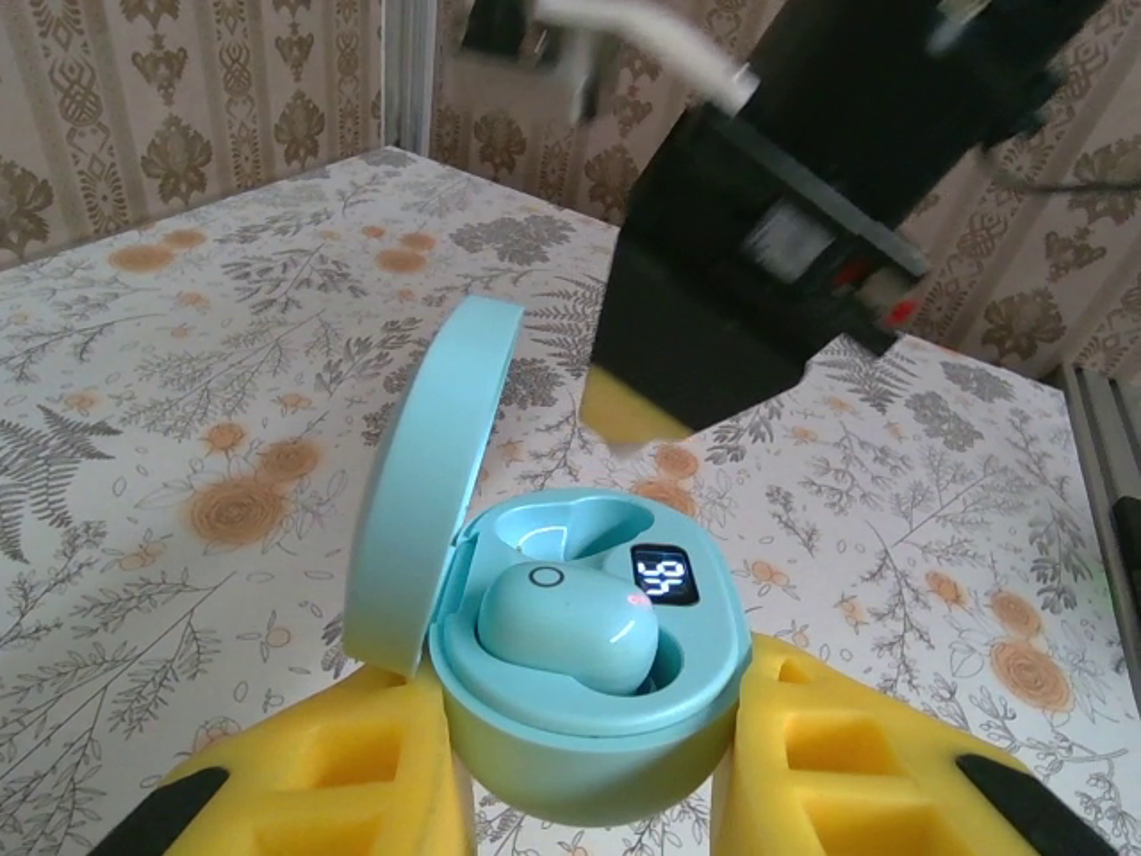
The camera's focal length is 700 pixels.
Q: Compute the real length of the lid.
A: 45 mm
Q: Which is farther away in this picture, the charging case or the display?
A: The display
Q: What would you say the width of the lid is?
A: 11 mm
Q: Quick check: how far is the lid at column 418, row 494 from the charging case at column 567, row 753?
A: 31 mm
